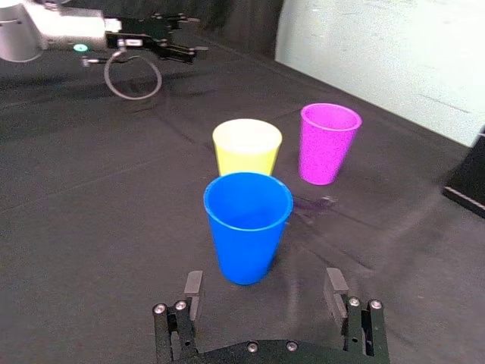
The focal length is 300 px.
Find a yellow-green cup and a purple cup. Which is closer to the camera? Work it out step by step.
Yellow-green cup: at (260, 142), depth ≈ 30.4 cm
Purple cup: at (339, 120), depth ≈ 35.3 cm
Comparison: 30.4 < 35.3
Answer: yellow-green cup
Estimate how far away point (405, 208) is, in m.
0.339
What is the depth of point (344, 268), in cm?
27.2
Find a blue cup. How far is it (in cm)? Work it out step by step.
Location: (248, 205)
Edge pixels: (241, 172), (266, 273)
Size in pixels = sqrt((266 - 241)^2 + (273 - 172)^2) = 104 px
Actual size ≈ 8.7 cm
Distance from the camera = focal length * actual size / size in pixels = 300 * 8.7 / 104 = 25.1 cm
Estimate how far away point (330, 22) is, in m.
0.858
